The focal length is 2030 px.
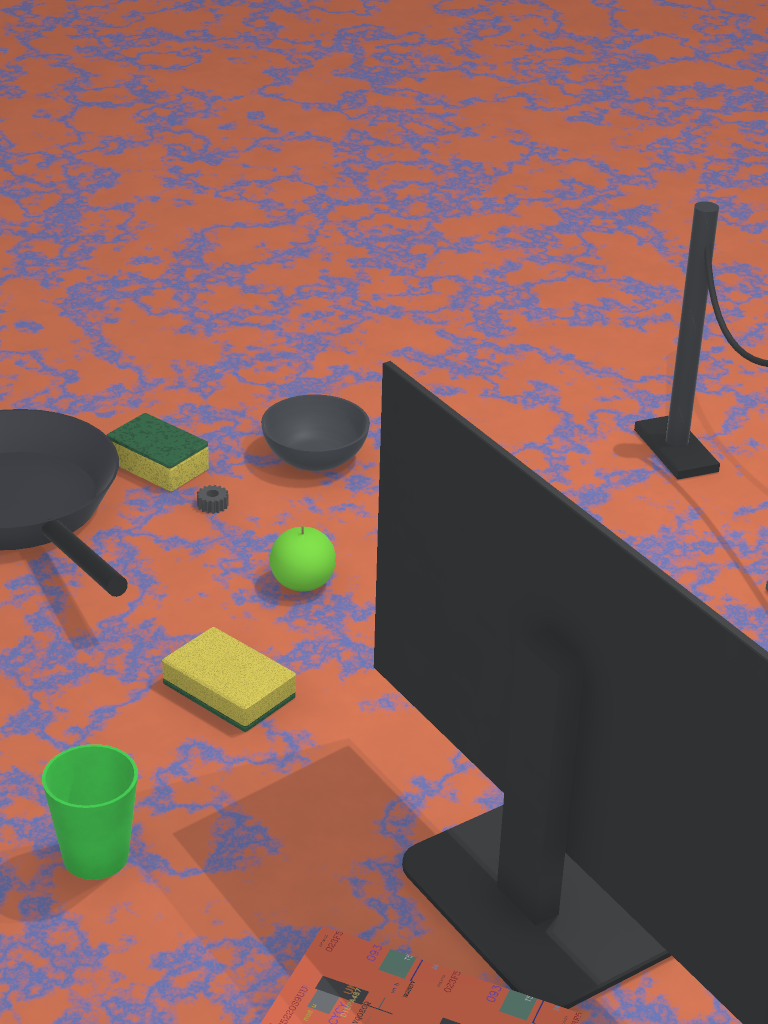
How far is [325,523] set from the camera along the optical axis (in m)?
2.22

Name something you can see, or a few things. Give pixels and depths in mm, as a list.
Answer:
- sponge (160, 451): 2265 mm
- monitor (571, 725): 1606 mm

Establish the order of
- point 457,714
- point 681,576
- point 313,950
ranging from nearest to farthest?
point 313,950
point 457,714
point 681,576

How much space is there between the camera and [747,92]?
128.62 inches

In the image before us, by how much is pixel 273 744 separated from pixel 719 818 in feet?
1.82

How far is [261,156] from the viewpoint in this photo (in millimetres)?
3014

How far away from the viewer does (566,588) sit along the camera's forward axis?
1.57 meters

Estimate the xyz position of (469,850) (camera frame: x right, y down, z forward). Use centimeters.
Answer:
(7.5, 29.8, 179.0)

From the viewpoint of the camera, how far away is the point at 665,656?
1.48m

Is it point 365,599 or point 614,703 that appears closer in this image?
point 614,703

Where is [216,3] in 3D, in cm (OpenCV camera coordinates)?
(-29.1, -88.5, 353.7)

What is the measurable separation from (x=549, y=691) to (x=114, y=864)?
1.426 feet

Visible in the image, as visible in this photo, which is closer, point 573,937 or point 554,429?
point 573,937

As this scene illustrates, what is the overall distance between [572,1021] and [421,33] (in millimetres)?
2199

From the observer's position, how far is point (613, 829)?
1.62m

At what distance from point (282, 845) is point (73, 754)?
0.20m

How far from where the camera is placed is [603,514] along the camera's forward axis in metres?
2.25

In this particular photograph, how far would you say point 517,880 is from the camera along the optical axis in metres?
1.72
